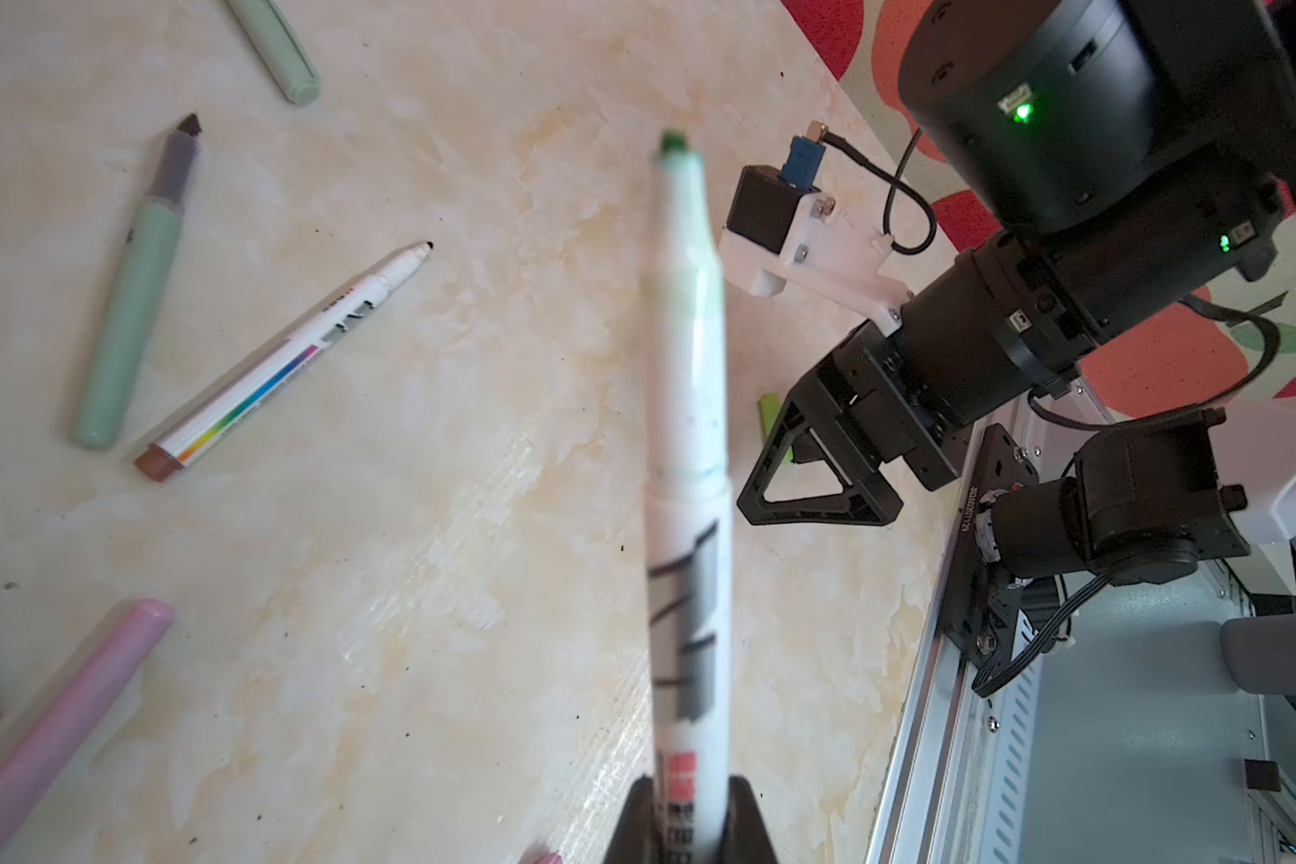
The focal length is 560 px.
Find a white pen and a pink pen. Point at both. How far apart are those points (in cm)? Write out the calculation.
White pen: at (188, 439), depth ≈ 17.8 cm
Pink pen: at (144, 626), depth ≈ 16.4 cm
Gap in the image plane ≈ 5.2 cm
Depth gap = 17.8 − 16.4 = 1.4 cm
Straight-line distance = √(gap in the image plane² + depth gap²) = √(5.2² + 1.4²) = 5.4 cm
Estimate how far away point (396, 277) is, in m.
0.230
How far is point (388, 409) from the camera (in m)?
0.222
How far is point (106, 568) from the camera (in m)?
0.168
